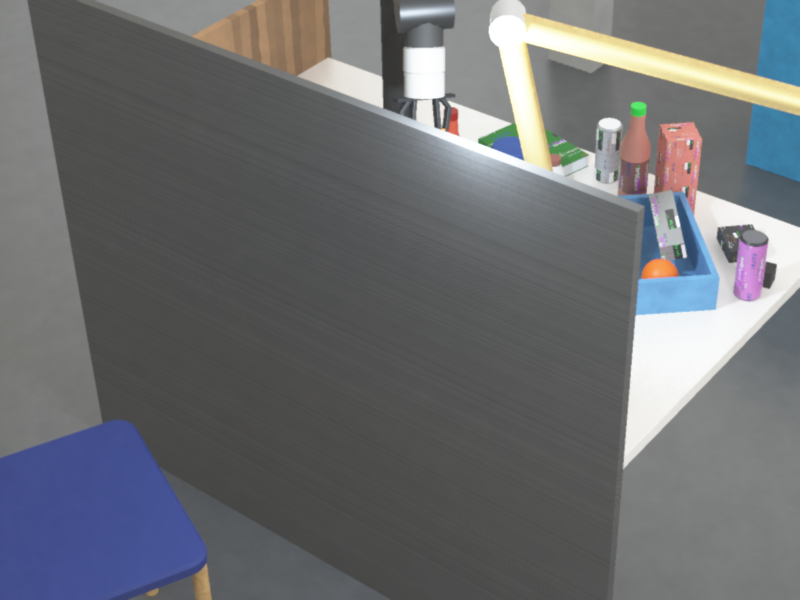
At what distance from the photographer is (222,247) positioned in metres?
3.053

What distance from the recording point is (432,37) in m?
2.761

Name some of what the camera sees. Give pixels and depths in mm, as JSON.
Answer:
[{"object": "box", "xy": [678, 160], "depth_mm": 3168}]

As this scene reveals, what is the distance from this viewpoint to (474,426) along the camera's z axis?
2.834m

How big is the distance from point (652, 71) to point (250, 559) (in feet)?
4.731

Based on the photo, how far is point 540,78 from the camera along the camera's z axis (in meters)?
5.065

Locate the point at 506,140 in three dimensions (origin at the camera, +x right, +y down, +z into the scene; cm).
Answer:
(21.7, -32.6, 323.8)

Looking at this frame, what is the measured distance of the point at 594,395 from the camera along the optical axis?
2.596 meters

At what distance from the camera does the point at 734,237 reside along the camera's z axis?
3147 mm

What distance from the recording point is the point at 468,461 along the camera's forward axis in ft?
9.497

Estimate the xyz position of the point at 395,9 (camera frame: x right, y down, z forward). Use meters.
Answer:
(-0.008, -0.512, 2.796)

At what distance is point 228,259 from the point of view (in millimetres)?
3060

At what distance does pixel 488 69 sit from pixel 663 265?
2.235m

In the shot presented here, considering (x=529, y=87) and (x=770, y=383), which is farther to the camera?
(x=770, y=383)

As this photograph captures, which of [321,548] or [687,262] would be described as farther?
[321,548]

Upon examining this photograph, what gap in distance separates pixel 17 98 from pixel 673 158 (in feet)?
8.519

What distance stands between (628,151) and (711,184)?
4.593ft

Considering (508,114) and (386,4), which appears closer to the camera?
(386,4)
